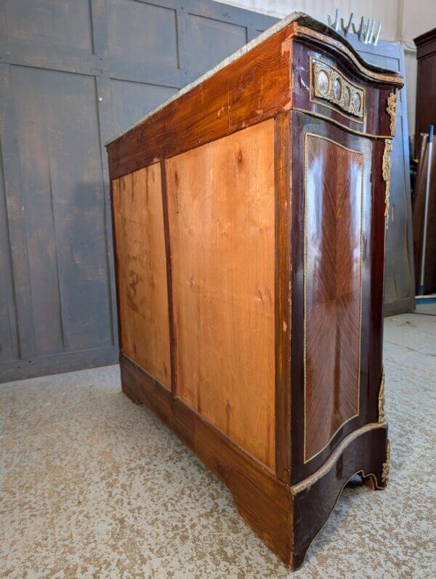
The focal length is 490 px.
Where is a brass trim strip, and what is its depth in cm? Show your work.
Location: (306, 298)
Opposite edges: (317, 455), (332, 141)
Size in pixels = sqrt((332 - 317)^2 + (455 - 141)^2) = 314 px
Actual size ≈ 61.9 cm
Depth = focal length * actual size / size in pixels = 490 * 61.9 / 314 = 96.6 cm
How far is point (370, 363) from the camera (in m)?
1.15
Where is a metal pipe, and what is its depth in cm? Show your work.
Location: (426, 208)
Opposite edges: (419, 295), (432, 125)
Size in pixels = sqrt((432 - 419)^2 + (295 - 125)^2) = 170 px
Actual size ≈ 114.1 cm
Depth = focal length * actual size / size in pixels = 490 * 114.1 / 170 = 328.9 cm
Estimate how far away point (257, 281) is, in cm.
97.4
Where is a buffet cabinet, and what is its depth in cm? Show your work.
Location: (264, 274)
Opposite edges: (259, 39), (285, 562)
Size in pixels = sqrt((285 - 259)^2 + (562 - 39)^2) = 524 px
Actual size ≈ 110.4 cm
Depth = focal length * actual size / size in pixels = 490 * 110.4 / 524 = 103.2 cm
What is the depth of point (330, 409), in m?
1.04
